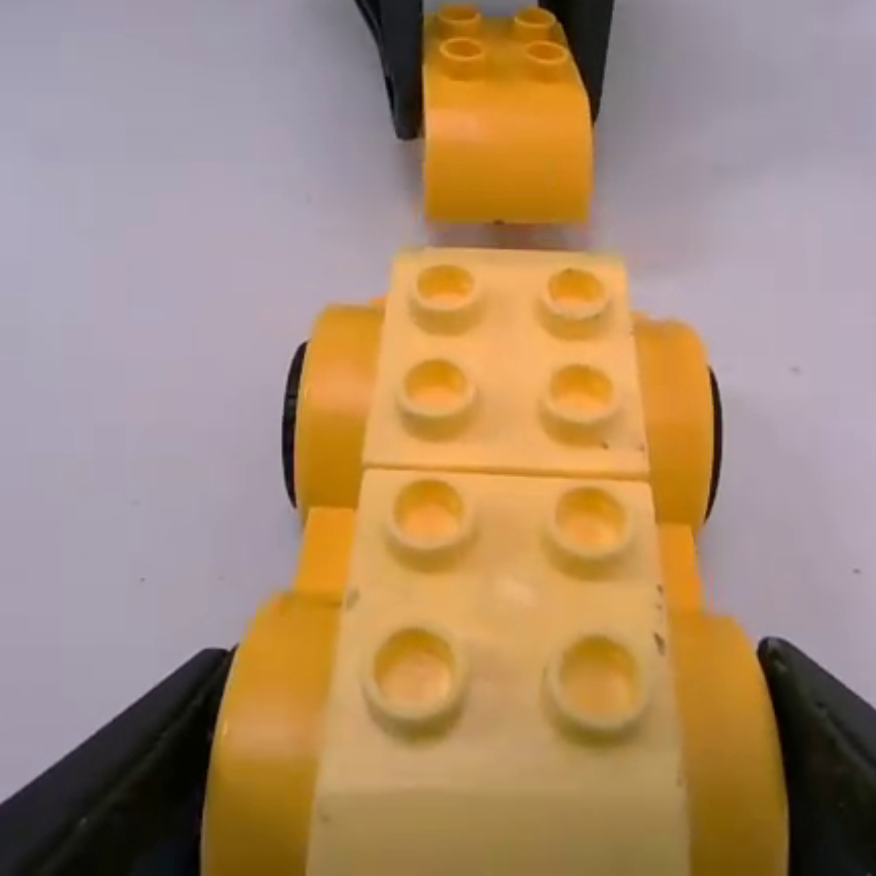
1. How much is the width of the block at (507, 110)?
[A] 31 millimeters
[B] 18 millimeters
[C] 11 millimeters
[D] 52 millimeters
A
2. i need the depth for the block at (507, 110)
[A] 147 millimeters
[B] 303 millimeters
[C] 625 millimeters
[D] 1288 millimeters
A
